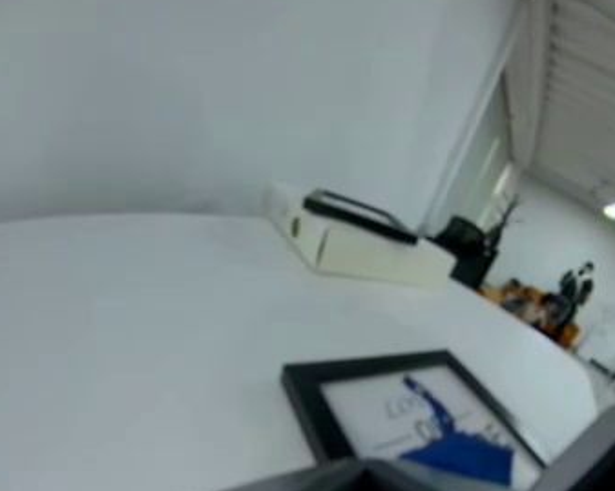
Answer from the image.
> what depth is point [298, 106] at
25.2 inches
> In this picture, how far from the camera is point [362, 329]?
9.1 inches
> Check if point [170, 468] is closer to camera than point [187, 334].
Yes
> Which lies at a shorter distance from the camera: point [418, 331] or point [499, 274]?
Point [418, 331]
